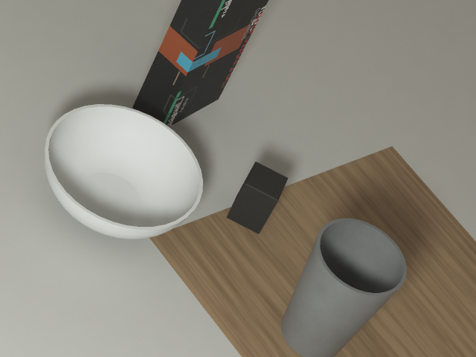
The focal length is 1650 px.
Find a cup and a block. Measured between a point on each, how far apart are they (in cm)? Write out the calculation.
Cup: at (334, 303), depth ≈ 134.9 cm
Block: at (257, 198), depth ≈ 146.2 cm
Offset across the image ≈ 10.4 cm
Depth offset = 146.2 − 134.9 = 11.3 cm
Total distance = √(offset across the image² + depth offset²) = √(10.4² + 11.3²) = 15.4 cm
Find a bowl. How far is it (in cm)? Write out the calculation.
Position in the image: (121, 171)
Opposite edges: (47, 135), (194, 209)
Size in pixels = √((194 − 47)² + (209 − 135)²) = 165 px
Physical size ≈ 14.0 cm
Depth = focal length × physical size ÷ size in pixels = 1650 × 14.0 ÷ 165 = 140.0 cm
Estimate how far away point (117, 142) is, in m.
1.477
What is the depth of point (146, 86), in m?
1.516
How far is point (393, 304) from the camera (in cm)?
149.3
